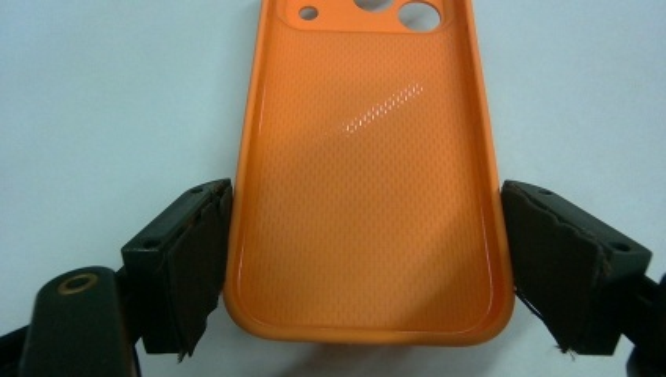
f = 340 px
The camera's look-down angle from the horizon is 68°.
